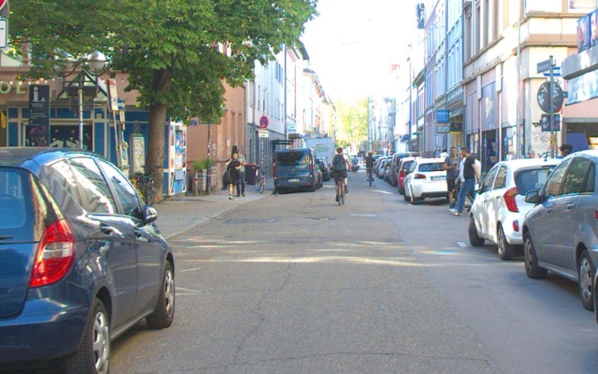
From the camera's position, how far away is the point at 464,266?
14.1m

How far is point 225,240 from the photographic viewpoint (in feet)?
61.5

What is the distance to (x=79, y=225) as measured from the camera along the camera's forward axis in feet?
21.0

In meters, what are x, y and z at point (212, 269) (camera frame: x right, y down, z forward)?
(-1.19, 1.09, 13.97)

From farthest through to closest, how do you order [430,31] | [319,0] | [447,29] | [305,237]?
[430,31]
[447,29]
[319,0]
[305,237]

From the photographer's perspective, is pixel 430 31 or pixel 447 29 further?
pixel 430 31

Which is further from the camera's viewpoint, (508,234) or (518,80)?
(518,80)

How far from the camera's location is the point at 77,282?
251 inches

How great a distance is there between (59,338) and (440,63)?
61.9 meters

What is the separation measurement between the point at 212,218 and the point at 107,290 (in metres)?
18.9

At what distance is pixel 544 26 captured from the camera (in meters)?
31.9

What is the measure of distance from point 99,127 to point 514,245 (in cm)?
2038

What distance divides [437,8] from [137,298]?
2540 inches

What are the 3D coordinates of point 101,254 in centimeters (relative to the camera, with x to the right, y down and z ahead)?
(-129, 42, 663)

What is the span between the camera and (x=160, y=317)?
29.7ft

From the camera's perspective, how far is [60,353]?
626cm

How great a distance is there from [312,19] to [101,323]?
25.7 metres

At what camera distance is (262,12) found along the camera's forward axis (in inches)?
1071

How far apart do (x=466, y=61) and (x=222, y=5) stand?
24893mm

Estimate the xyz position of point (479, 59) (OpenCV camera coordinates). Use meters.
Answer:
(8.27, -5.55, 45.07)

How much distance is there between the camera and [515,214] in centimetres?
1478

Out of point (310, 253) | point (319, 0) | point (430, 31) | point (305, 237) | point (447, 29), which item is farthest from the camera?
point (430, 31)

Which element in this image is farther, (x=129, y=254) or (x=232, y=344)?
(x=232, y=344)
